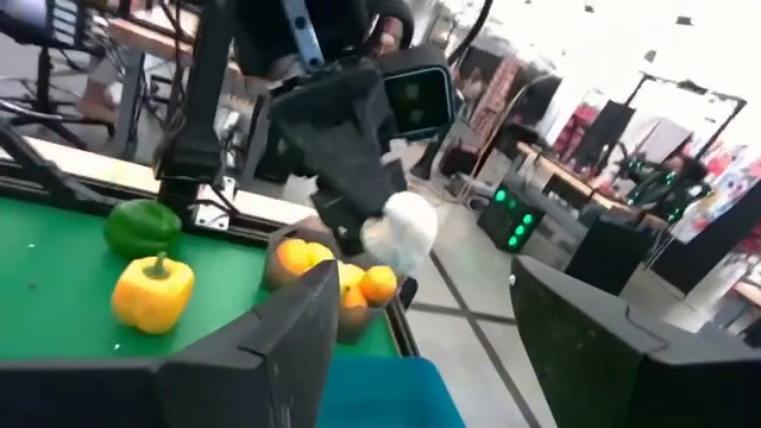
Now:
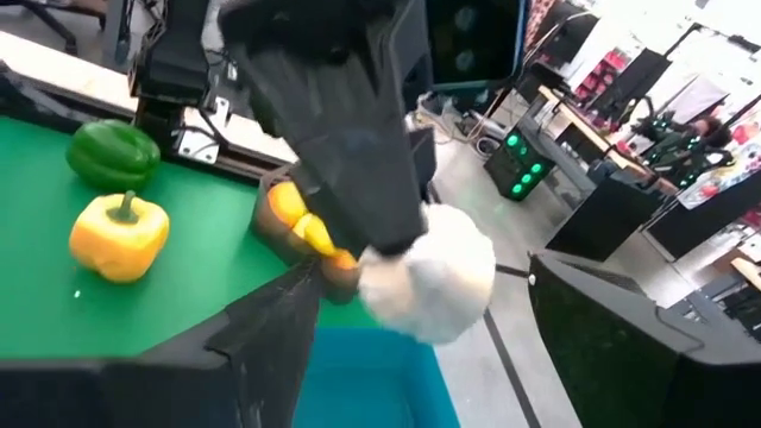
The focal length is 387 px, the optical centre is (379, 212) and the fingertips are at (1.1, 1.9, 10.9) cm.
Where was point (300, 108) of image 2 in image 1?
[321, 150]
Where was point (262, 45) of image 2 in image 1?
[296, 121]
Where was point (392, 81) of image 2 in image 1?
[370, 129]
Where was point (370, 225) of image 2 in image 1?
[367, 200]
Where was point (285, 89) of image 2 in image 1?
[312, 142]
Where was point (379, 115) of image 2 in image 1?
[365, 148]
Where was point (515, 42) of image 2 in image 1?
[446, 101]
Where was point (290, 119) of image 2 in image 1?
[316, 156]
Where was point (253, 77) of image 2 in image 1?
[292, 138]
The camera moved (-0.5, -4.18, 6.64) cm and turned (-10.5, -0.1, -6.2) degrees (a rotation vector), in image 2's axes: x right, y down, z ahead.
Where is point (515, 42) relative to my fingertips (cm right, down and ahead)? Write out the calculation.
In image 1: (446, 101)
Lens distortion: small
Without the rotation = (446, 101) rotated by (10.5, 0.1, 6.2) degrees = (468, 28)
Parallax in x = 468 - 515 = -47 px
Pixels from centre = 468 - 379 = 89 px
Depth = (focal length * move right - pixels from centre * move ahead) / parallax = (387 * (-0.5) - 89 * 6.64) / (-47) = (-193.5 - 590.96) / (-47) = -784.46 / (-47) = 16.7 cm
Right of the camera = (x - centre x) * depth / focal length = (515 - 379) * 16.7 / 387 = 5.9 cm
Down from the camera = (y - centre y) * depth / focal length = (42 - 212) * 16.7 / 387 = -7.3 cm
Offset = (right, down, depth) - fingertips = (5.9, -7.3, 16.7) - (1.1, 1.9, 10.9) = (4.8, -9.2, 5.8) cm
If I closed now, would that point be between the fingertips? no
